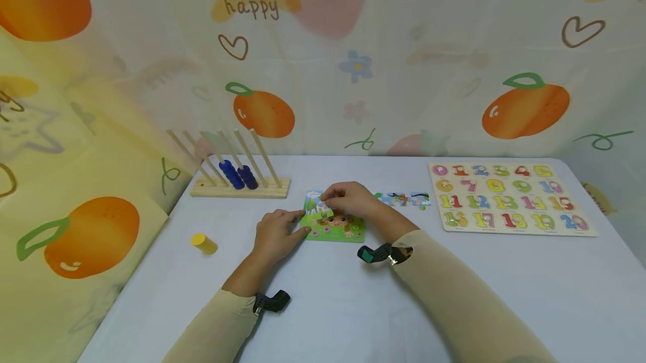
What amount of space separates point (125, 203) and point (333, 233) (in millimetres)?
427

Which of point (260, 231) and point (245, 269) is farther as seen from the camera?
point (260, 231)

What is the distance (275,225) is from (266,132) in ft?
0.987

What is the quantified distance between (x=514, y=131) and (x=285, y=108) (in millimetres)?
564

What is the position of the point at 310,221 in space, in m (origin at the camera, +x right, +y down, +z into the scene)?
(-0.044, 0.106, 0.576)

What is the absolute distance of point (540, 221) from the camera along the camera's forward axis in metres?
0.517

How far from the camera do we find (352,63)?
0.485 m

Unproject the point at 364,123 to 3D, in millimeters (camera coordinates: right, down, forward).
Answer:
(87, -161, 609)

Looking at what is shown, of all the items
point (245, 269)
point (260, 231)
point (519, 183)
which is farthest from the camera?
point (519, 183)

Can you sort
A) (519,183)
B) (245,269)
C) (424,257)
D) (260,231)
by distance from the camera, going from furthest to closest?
(519,183) → (260,231) → (245,269) → (424,257)

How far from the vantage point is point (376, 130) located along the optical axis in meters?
0.624

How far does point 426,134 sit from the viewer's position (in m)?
0.638

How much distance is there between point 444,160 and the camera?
0.667 metres

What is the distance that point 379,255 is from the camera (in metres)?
0.427

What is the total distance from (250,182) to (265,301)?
0.320m

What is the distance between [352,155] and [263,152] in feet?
0.899

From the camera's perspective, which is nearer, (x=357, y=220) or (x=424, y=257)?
(x=424, y=257)

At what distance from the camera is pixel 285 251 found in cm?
48.4

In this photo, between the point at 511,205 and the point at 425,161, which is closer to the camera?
the point at 511,205

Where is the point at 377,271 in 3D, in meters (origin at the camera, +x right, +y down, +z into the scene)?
(0.095, 0.195, 0.478)

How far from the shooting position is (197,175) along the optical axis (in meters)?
0.701

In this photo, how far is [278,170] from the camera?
71.1 cm

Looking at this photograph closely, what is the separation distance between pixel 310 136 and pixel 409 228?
38.2cm
